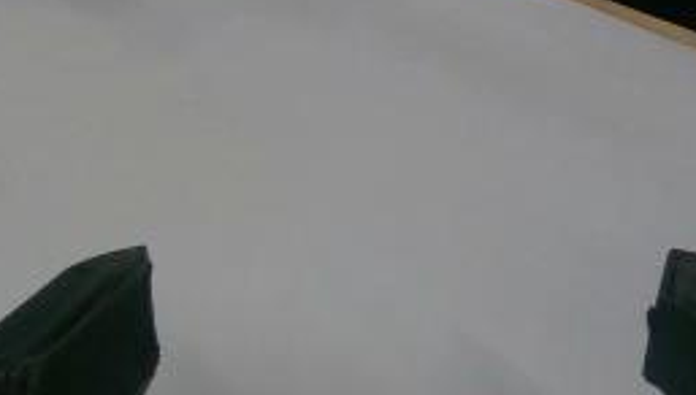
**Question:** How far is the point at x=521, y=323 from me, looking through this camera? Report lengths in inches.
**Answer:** Approximately 7.2 inches.

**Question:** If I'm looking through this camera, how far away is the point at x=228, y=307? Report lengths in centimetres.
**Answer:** The camera is 17.4 centimetres from the point at x=228, y=307.

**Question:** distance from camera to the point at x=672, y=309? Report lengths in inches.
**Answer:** Estimated at 3.4 inches.

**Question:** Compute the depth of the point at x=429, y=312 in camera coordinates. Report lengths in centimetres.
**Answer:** The depth is 18.2 centimetres.

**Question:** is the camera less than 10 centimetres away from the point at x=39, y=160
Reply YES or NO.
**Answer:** NO

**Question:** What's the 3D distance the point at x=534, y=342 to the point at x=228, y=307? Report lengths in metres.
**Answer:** Straight line: 0.093 metres.

